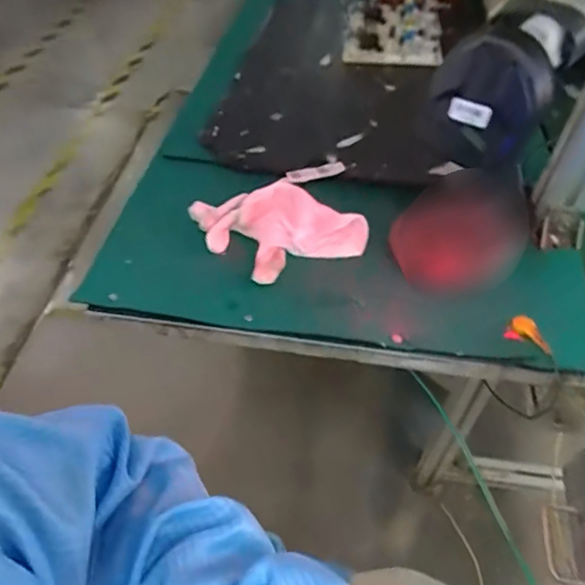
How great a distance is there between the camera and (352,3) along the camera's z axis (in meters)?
0.87

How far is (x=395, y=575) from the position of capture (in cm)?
56.3

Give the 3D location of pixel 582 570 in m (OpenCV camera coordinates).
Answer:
(0.225, 0.215, 0.401)

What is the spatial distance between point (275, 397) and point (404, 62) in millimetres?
937

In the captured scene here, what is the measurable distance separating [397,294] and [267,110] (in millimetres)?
309

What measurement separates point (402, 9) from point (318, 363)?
2.750 ft

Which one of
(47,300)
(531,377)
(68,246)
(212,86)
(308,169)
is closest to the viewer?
(531,377)

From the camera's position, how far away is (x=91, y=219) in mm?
1679

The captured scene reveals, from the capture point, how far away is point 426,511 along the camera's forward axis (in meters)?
1.11

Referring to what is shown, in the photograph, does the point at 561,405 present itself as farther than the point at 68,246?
No

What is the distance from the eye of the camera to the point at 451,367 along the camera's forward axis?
1.392 ft

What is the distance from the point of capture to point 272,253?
48.2 centimetres

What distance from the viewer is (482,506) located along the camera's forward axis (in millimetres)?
1053

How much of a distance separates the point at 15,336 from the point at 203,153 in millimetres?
1121

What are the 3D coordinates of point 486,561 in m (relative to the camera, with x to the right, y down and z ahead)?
(0.381, 0.528, 1.016)

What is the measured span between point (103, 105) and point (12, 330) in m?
1.09

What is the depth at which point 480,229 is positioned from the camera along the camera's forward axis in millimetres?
482

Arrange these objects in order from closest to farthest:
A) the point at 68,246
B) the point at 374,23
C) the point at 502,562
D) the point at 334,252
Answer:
1. the point at 334,252
2. the point at 374,23
3. the point at 502,562
4. the point at 68,246

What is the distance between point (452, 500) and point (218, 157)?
871 mm

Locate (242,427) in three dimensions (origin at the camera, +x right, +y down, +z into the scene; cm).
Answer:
(-14.0, 37.7, 144.7)

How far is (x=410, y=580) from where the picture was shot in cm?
55.4

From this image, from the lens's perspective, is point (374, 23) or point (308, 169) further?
point (374, 23)

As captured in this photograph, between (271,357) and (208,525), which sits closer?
(208,525)
